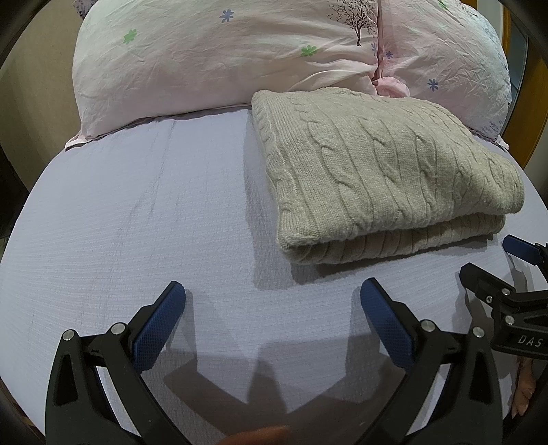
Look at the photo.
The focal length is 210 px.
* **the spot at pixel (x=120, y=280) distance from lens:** 4.1 inches
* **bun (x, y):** can't see any bun
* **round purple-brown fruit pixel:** not in frame
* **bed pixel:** (x=137, y=212)
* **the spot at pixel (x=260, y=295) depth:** 4.0 inches
